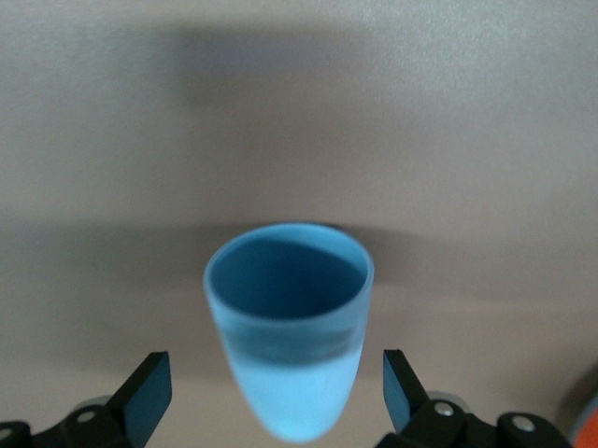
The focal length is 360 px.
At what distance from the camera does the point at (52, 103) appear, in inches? 7.1 in
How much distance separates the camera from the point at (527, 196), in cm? 18.0 cm
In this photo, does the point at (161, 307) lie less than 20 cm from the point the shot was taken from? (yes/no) no
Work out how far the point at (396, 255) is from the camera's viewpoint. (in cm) 20.2 cm
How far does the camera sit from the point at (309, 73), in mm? 165 mm
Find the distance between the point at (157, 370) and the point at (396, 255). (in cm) 13.2 cm
